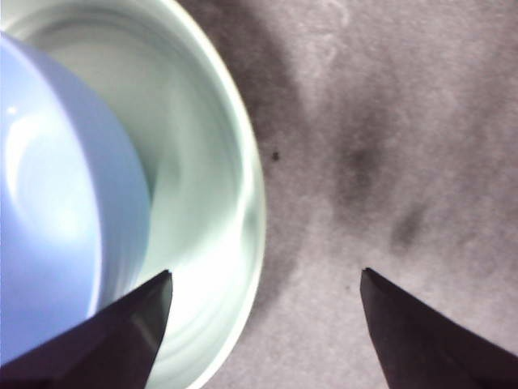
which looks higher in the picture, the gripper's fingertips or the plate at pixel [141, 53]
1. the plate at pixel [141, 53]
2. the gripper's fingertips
1.

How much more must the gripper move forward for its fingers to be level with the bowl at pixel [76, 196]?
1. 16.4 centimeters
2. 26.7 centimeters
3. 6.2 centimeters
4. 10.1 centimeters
3.

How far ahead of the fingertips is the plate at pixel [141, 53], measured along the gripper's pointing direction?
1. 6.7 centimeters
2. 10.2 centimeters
1.

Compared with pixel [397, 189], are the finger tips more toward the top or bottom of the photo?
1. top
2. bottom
2.

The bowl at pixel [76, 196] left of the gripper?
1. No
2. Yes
2.

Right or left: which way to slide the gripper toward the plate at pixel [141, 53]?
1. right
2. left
2.

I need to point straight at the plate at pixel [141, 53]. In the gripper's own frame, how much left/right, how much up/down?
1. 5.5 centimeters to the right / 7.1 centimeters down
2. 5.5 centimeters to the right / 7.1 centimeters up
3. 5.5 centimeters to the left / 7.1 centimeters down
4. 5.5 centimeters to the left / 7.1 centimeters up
4.

